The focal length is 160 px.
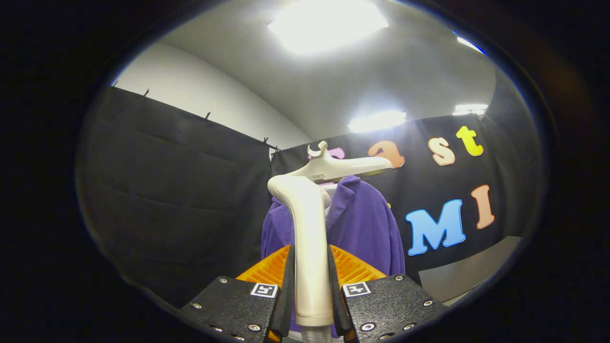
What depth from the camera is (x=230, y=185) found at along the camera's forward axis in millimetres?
903

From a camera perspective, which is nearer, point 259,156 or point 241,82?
point 259,156

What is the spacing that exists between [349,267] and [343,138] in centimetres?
112.7

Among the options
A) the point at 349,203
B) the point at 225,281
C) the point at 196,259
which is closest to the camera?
the point at 225,281

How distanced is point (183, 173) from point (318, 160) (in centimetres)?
73.8

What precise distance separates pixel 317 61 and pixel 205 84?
1536mm

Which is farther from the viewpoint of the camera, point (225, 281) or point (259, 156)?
point (259, 156)

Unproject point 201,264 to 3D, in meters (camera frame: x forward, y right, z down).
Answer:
(0.560, -0.584, 0.538)

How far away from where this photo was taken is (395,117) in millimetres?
2369

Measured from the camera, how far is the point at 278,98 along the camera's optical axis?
2.316 metres

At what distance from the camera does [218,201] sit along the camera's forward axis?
79.4 centimetres

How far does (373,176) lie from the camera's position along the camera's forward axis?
909 mm

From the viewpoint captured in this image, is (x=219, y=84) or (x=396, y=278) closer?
(x=396, y=278)

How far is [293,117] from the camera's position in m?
2.834

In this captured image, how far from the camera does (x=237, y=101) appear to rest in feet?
5.808

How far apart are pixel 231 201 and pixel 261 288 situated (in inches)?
36.82

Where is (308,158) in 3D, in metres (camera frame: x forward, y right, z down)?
(1.179, -0.013, -0.162)

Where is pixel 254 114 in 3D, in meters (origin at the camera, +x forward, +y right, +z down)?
(2.049, -0.820, -1.083)

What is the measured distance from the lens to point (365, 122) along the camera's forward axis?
2.709 metres

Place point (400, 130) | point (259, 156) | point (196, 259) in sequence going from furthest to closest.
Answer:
point (259, 156) → point (400, 130) → point (196, 259)

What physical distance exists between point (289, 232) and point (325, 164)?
8.72 inches

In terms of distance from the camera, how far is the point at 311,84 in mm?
2005

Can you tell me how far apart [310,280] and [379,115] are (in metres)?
3.146
